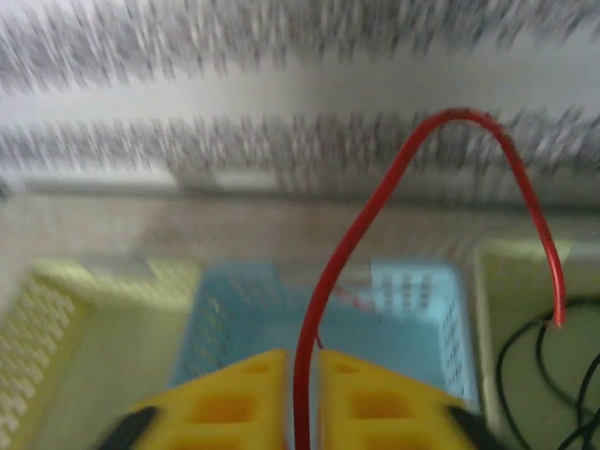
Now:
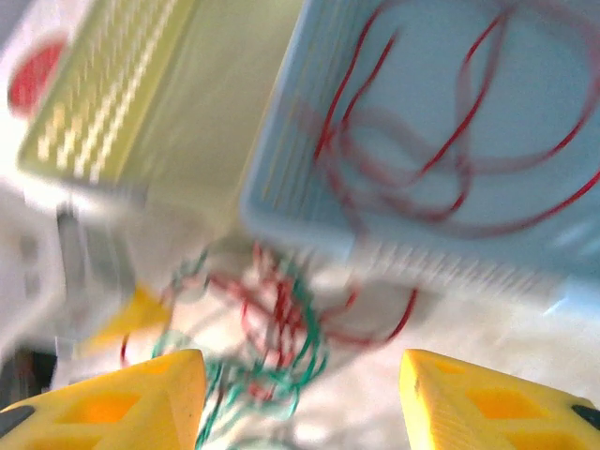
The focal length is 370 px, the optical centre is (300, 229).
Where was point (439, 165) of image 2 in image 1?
out of view
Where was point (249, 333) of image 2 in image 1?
out of view
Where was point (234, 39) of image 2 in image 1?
[111, 383]
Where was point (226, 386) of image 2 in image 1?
out of view
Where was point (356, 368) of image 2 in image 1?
out of view
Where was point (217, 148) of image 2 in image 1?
out of view
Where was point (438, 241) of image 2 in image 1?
out of view
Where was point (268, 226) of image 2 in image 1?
out of view
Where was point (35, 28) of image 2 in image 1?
out of view
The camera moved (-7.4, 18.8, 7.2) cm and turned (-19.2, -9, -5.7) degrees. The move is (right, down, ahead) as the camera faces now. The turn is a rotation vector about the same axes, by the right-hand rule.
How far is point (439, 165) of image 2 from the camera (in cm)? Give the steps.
Match in image 1: out of view, so can't triangulate
Estimated depth ≈ 24.7 cm
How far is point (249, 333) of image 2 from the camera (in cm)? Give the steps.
Match in image 1: out of view, so can't triangulate
Estimated depth ≈ 26.0 cm
